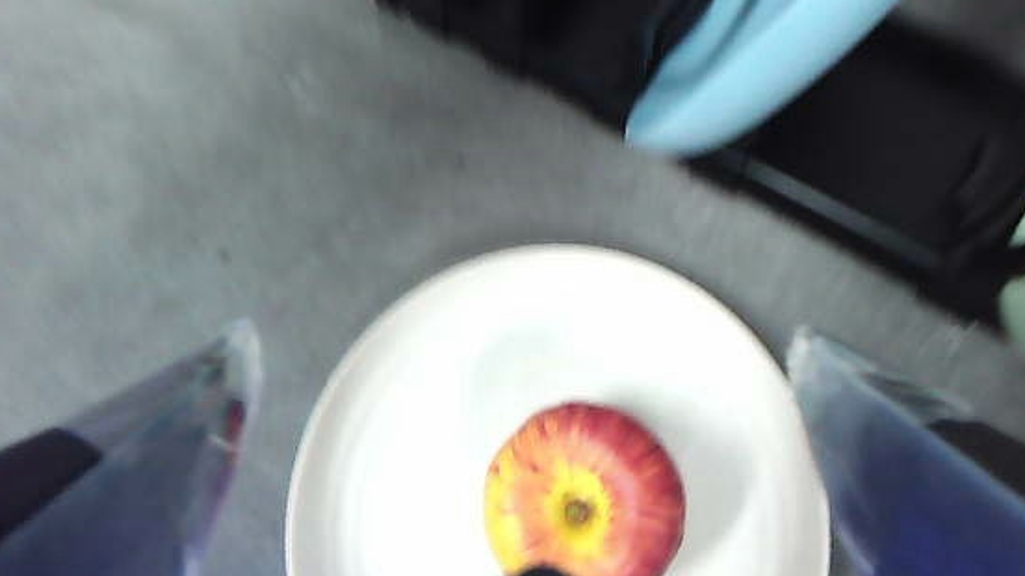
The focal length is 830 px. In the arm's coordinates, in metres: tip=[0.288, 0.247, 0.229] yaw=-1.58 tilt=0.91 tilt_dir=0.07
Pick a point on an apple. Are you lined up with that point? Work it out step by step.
Apple: at (583, 500)
Going straight down, the gripper lands at: (568, 522)
Error right in the picture: about 0.005 m
Error up in the picture: about 0.006 m
Picture right, in the arm's axes = (cos(yaw), sin(yaw)) = (cos(-1.58), sin(-1.58)) = (-0.009, -1.000)
Picture up, in the arm's axes = (-sin(yaw), cos(yaw)) = (1.000, -0.009)
Move = error right * picture right + error up * picture up = 0.005 * (-0.009, -1.000) + 0.006 * (1.000, -0.009) = (0.006, -0.005) m
New position = tip + move = (0.288, 0.247) + (0.006, -0.005) = (0.294, 0.242) m
Length of the move = sqrt(0.006^2 + (-0.005)^2) = 0.008 m
Lined up (within 0.02 m)? 0.008 < 0.02, so yes
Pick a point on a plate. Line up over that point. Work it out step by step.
Plate: at (405, 474)
Going straight down, the gripper lands at: (568, 522)
Error right in the picture: about -0.067 m
Error up in the picture: about 0.027 m
Picture right, in the arm's axes = (cos(yaw), sin(yaw)) = (cos(-1.58), sin(-1.58)) = (-0.009, -1.000)
Picture up, in the arm's axes = (-sin(yaw), cos(yaw)) = (1.000, -0.009)
Move = error right * picture right + error up * picture up = -0.067 * (-0.009, -1.000) + 0.027 * (1.000, -0.009) = (0.028, 0.067) m
New position = tip + move = (0.288, 0.247) + (0.028, 0.067) = (0.316, 0.314) m
Length of the move = sqrt(0.028^2 + 0.067^2) = 0.073 m
Lined up before moving (within 0.02 m)? 0.073 >= 0.02, so no
